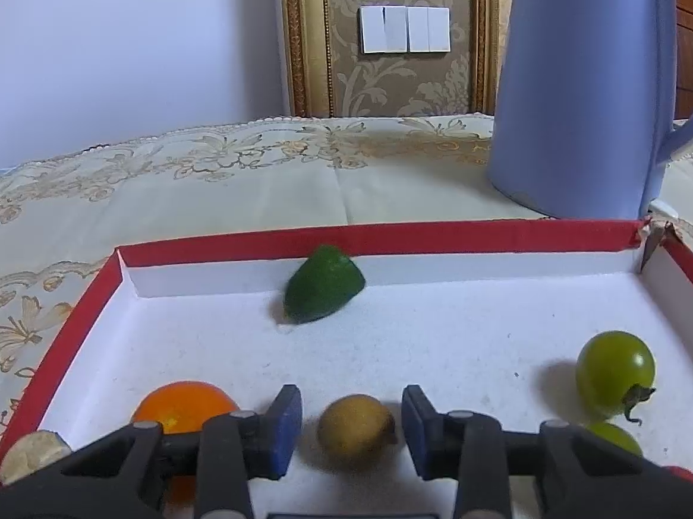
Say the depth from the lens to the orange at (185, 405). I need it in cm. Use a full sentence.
The orange at (185, 405) sits 13.4 centimetres from the camera.
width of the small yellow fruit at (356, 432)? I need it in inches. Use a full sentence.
The small yellow fruit at (356, 432) is approximately 1.1 inches in width.
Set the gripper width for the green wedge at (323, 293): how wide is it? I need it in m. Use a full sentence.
The span of the green wedge at (323, 293) from edge to edge is 0.028 metres.
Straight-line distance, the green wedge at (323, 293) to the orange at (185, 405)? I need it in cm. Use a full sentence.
A straight line from the green wedge at (323, 293) to the orange at (185, 405) would be 8.9 centimetres long.
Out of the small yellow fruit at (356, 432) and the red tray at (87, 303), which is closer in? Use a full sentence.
From the camera's viewpoint, the closer of the small yellow fruit at (356, 432) and the red tray at (87, 303) is the small yellow fruit.
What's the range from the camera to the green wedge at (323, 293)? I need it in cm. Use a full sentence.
The green wedge at (323, 293) is at a depth of 20.4 centimetres.
